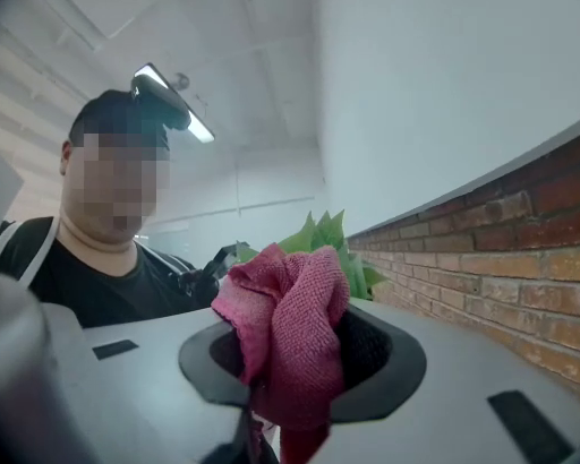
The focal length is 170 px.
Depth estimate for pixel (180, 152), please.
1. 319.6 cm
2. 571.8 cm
1
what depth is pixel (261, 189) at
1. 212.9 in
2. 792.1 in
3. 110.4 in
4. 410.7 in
3
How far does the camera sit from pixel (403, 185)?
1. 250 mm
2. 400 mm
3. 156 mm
2
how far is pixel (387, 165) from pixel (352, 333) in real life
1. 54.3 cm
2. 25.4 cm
1
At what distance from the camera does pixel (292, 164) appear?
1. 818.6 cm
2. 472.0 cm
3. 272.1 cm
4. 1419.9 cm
3
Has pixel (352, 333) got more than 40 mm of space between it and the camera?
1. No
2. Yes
2
